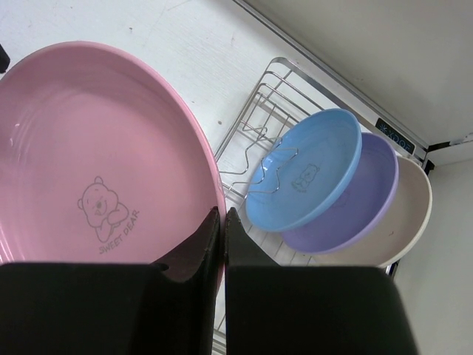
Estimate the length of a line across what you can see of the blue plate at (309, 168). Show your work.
Real size: about 18.6 cm
Opposite edges: (263, 229), (350, 112)
Size in pixels = sqrt((350 - 263)^2 + (229 - 112)^2) = 146 px
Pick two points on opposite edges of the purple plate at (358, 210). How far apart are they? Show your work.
Real size: about 16.5 cm
Opposite edges: (310, 252), (393, 150)
Size in pixels = sqrt((393 - 310)^2 + (252 - 150)^2) = 132 px
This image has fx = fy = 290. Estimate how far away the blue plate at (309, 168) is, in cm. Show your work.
Depth = focal length * real size / size in pixels = 290 * 18.6 / 146 = 36.9 cm
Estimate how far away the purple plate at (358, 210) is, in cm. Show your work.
Depth = focal length * real size / size in pixels = 290 * 16.5 / 132 = 36.2 cm
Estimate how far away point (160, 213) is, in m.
0.17
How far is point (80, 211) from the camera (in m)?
0.19
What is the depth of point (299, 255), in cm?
50.3
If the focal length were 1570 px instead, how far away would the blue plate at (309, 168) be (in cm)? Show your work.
Depth = focal length * real size / size in pixels = 1570 * 18.6 / 146 = 200.0 cm
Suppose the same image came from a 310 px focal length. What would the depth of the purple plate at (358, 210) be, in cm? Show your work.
Depth = focal length * real size / size in pixels = 310 * 16.5 / 132 = 38.8 cm
